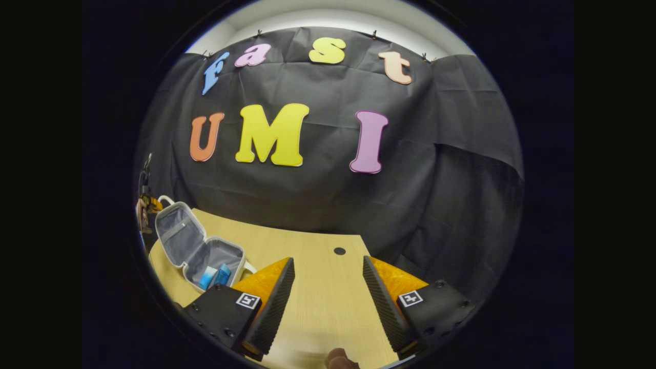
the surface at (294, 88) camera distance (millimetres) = 598
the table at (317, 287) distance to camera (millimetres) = 436
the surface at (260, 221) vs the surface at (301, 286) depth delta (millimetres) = 330
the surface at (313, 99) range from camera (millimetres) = 620
